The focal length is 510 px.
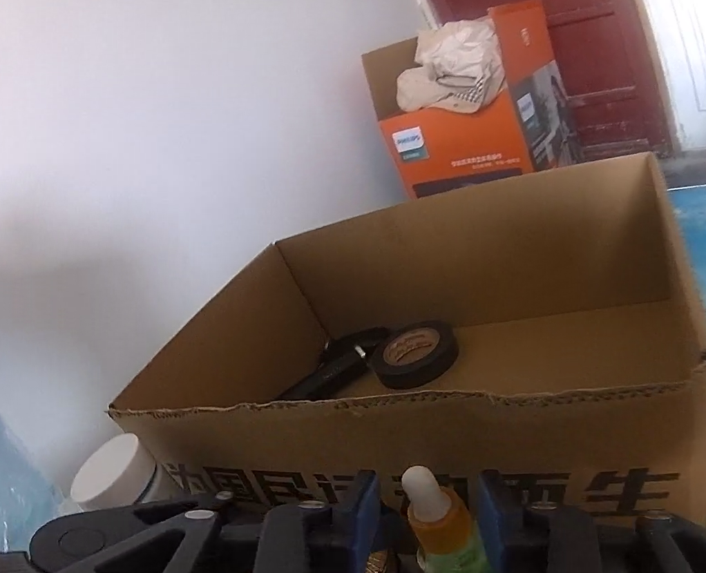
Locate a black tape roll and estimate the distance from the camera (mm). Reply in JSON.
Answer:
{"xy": [416, 355], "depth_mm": 381}

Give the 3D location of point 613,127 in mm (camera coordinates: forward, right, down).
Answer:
(1804, 1000, -668)

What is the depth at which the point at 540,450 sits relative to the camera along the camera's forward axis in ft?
0.524

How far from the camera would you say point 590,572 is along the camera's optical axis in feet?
0.202

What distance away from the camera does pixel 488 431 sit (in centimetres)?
16.4

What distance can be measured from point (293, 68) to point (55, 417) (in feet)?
3.461

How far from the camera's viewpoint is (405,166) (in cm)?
151.4

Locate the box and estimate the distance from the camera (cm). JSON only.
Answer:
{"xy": [503, 427], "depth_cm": 16.0}

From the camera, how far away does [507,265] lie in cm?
36.6

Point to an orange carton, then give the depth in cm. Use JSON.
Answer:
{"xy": [468, 123], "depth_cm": 129.9}

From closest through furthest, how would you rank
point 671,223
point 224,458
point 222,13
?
point 671,223, point 224,458, point 222,13

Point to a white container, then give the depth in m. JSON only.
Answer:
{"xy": [112, 472], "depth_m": 0.231}

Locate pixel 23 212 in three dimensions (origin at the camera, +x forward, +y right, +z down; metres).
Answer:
(0.801, -0.604, -0.155)

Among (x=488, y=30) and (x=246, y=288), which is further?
(x=488, y=30)

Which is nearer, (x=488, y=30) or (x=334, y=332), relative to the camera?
(x=334, y=332)

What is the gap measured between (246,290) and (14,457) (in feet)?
1.505

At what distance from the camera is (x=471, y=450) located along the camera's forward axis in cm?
17.2

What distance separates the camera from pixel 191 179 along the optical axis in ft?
3.603

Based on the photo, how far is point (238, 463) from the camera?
240mm

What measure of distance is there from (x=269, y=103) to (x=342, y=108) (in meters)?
0.295

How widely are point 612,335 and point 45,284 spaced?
898mm
